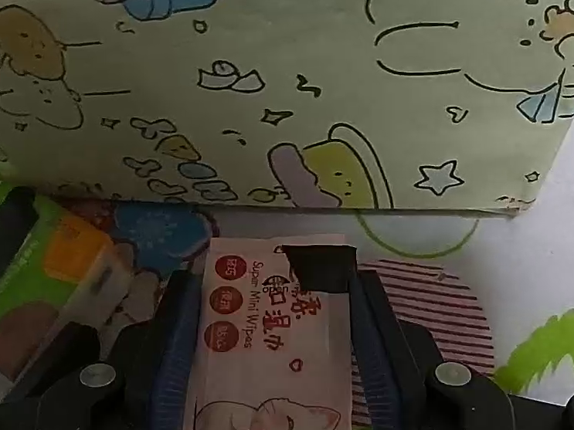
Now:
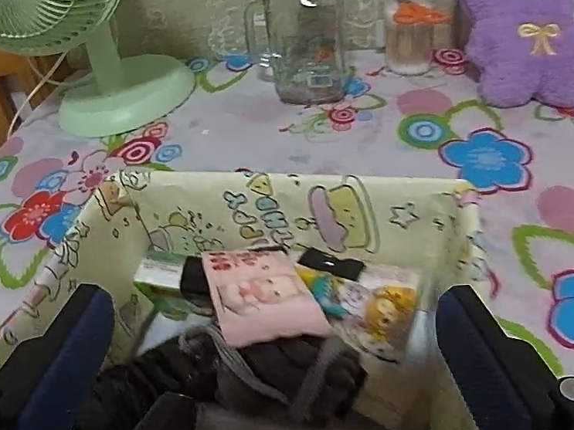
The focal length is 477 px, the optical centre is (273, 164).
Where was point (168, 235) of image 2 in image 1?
out of view
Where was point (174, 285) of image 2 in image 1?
out of view
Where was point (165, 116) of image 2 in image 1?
out of view
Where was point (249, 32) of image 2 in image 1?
out of view
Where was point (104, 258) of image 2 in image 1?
out of view
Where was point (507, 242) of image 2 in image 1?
out of view
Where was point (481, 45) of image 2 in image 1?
out of view
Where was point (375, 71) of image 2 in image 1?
out of view
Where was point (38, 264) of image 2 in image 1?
out of view
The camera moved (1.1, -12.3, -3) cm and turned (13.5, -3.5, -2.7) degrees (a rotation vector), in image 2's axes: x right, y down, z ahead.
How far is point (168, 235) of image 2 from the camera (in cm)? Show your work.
In image 1: out of view, so can't triangulate
Depth by eye ≈ 26.3 cm
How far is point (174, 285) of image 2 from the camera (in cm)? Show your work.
In image 1: out of view, so can't triangulate
Depth by eye ≈ 24.0 cm
